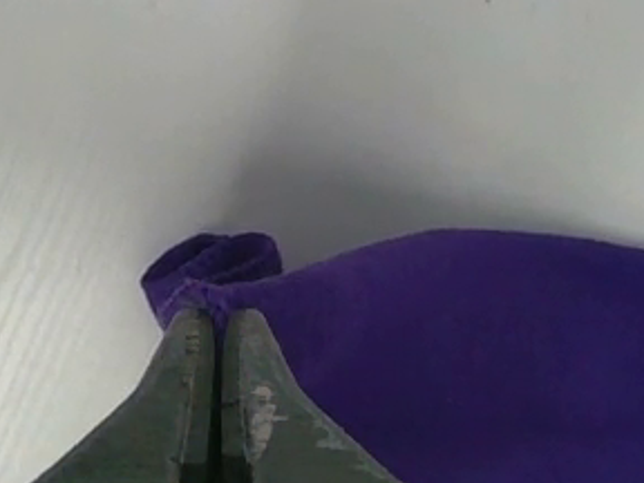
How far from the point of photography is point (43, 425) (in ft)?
1.03

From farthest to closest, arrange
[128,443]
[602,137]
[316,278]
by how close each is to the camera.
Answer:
[602,137] > [316,278] > [128,443]

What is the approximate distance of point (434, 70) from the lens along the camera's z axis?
1.127ft

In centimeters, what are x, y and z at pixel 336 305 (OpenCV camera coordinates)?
(0.4, 2.0, 31.2)

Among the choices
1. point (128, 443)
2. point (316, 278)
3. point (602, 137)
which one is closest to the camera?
point (128, 443)

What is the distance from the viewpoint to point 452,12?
0.34 m

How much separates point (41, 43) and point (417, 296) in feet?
0.49

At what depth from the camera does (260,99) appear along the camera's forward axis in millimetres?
330

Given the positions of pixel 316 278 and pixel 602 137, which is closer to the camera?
pixel 316 278

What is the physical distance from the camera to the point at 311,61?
0.33 m

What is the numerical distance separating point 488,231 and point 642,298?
6.1 cm

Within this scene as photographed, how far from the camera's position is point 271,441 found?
0.09 m

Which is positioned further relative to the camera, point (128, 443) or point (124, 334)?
point (124, 334)

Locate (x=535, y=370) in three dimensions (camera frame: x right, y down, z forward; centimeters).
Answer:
(7.1, 4.3, 33.7)

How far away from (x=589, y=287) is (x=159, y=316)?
0.482 ft

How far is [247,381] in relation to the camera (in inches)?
4.33

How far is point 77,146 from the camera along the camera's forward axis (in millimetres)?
317

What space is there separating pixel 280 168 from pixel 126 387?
0.297 feet

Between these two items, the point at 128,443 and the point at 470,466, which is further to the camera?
the point at 470,466

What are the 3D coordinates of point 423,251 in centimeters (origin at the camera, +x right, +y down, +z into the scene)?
(3.2, 0.3, 32.2)

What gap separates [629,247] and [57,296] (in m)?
0.20

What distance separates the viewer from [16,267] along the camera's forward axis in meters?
0.31
